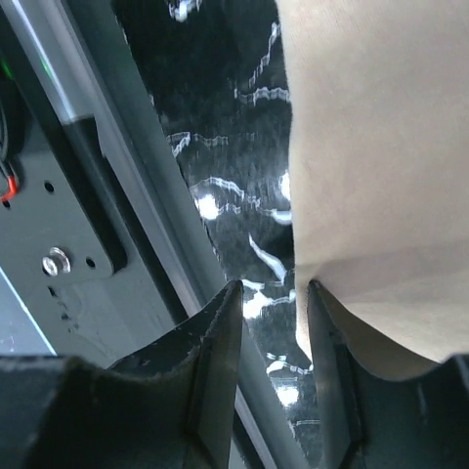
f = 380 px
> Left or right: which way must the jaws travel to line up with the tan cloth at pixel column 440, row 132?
right
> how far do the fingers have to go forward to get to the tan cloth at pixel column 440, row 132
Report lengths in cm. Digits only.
1.3
